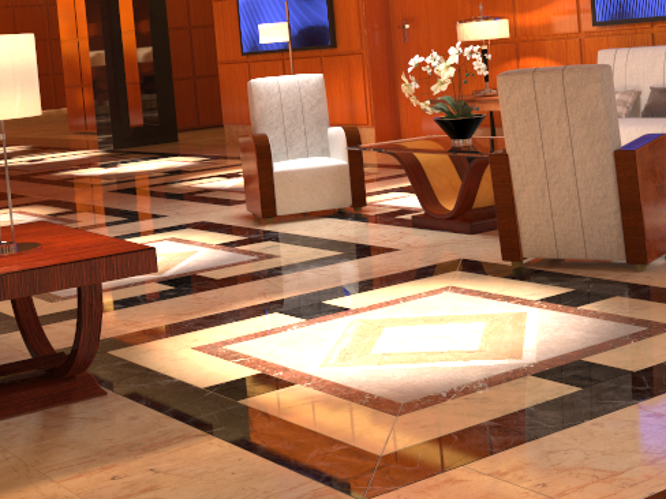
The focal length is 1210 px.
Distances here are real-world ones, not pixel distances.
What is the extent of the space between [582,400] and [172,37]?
52.3 ft

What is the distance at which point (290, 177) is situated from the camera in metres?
8.09

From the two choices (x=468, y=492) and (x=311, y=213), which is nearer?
(x=468, y=492)

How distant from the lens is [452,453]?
341 centimetres

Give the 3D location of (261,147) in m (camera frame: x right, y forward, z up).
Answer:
(-0.48, 8.02, 0.67)

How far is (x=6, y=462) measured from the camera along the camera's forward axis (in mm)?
3690

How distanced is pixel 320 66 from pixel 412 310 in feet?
28.3

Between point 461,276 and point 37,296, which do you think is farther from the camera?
point 37,296

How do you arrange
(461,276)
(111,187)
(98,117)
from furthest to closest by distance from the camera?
1. (98,117)
2. (111,187)
3. (461,276)

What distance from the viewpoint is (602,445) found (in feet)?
11.0

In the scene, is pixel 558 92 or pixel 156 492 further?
pixel 558 92

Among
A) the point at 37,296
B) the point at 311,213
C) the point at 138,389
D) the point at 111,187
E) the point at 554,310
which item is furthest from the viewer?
the point at 111,187

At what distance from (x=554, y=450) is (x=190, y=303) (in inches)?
108

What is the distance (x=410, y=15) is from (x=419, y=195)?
18.5ft

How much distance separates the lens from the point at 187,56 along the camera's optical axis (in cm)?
1907

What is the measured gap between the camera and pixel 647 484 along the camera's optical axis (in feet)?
10.0

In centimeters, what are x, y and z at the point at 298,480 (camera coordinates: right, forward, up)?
(-9, 331, -61)

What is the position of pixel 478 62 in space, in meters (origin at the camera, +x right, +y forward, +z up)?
(0.92, 7.55, 1.18)

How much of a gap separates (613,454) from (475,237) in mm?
3620

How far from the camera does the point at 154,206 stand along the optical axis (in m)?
9.65

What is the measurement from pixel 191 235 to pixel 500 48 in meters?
4.31

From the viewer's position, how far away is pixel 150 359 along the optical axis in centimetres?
477

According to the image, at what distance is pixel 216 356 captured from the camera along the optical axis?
4712mm
